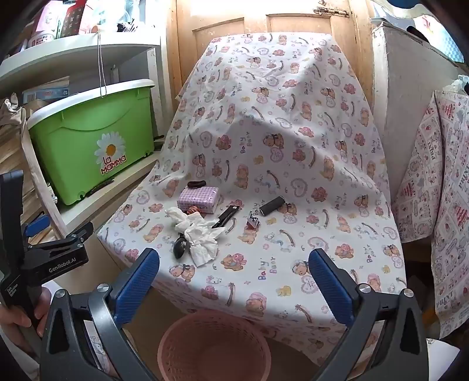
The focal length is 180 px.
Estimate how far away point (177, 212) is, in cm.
29.8
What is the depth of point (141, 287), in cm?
7.8
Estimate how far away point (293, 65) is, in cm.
33.5
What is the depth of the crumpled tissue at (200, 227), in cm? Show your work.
Actual span ≈ 6.0 cm
Endpoints: (184, 237), (217, 218)
Apparent span = √((217 − 184)² + (237 − 218)²) = 38 px
Distance = focal length × actual span ÷ apparent span = 180 × 6.0 ÷ 38 = 28.4 cm
